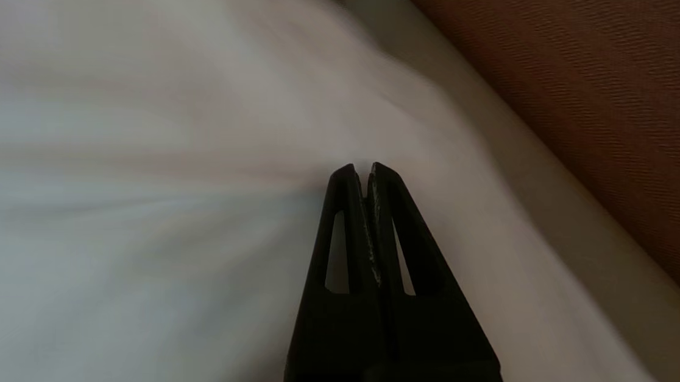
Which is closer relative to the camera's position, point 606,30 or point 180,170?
point 180,170

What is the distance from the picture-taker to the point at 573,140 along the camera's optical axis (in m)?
0.31

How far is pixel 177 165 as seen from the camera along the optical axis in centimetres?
16.8

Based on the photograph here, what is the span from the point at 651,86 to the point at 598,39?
0.151ft

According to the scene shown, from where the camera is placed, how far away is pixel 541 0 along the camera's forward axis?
0.28m

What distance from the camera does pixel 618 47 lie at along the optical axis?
0.843 feet

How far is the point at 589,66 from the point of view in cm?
27.7

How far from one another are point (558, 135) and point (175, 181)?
0.29 metres

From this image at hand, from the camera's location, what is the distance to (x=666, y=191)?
275 millimetres

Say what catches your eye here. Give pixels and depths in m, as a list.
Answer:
- brown headboard (605, 94): 0.278 m

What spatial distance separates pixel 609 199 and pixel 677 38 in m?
0.13

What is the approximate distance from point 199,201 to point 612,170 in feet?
0.99

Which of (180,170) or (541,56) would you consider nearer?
(180,170)

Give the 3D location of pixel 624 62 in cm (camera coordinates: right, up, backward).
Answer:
(18.9, 8.5, -25.9)

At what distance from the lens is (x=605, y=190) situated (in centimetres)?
31.1

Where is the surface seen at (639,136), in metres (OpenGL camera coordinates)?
(0.210, 0.038, -0.274)

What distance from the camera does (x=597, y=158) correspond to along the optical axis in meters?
0.30
